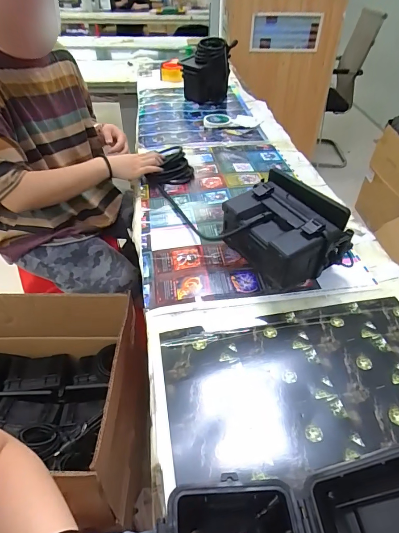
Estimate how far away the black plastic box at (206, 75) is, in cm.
126.4
